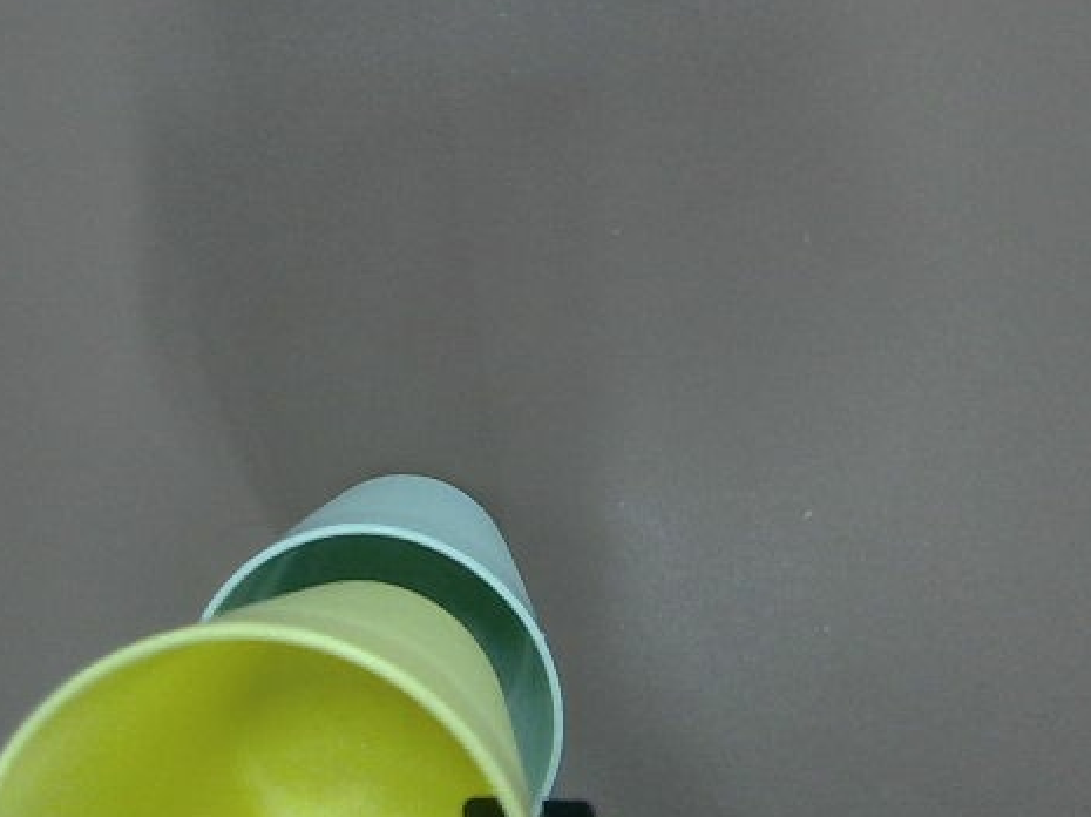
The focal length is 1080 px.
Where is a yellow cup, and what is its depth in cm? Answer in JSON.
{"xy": [329, 712], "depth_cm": 21.5}
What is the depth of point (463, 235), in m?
0.290
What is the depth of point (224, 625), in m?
0.167
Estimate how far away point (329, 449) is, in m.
0.296
